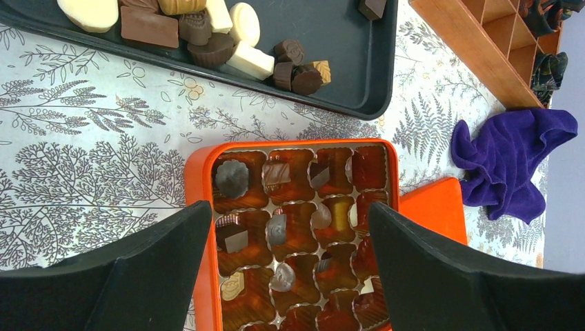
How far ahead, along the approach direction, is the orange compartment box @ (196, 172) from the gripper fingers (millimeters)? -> about 45mm
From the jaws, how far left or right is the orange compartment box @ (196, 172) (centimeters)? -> 6.3cm left
